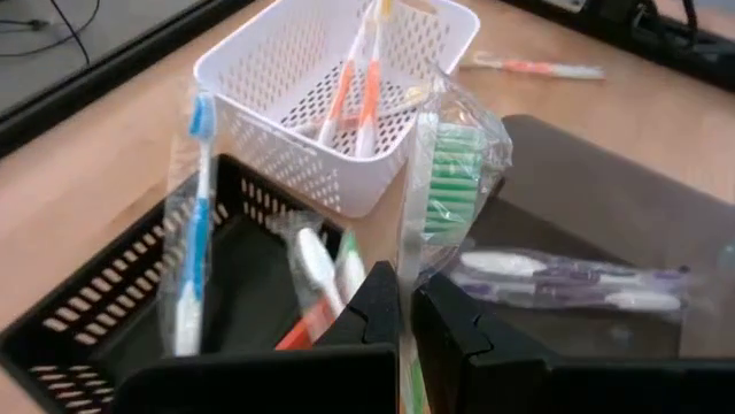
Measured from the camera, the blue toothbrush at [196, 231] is 22 centimetres away.
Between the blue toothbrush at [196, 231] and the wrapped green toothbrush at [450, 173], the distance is 18 centimetres.
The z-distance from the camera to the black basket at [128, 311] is 23 centimetres.
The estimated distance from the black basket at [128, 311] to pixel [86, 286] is 4 centimetres.
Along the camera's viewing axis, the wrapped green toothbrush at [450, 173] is 9 centimetres out.
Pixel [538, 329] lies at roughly 25 centimetres from the camera.
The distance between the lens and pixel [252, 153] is 27 centimetres.
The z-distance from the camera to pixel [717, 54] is 40 centimetres.
